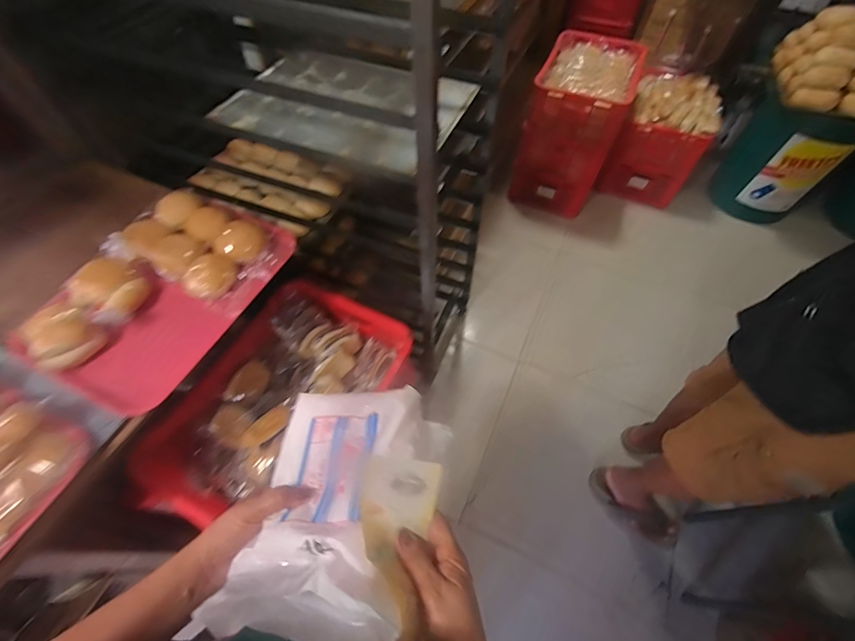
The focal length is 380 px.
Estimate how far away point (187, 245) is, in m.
0.666
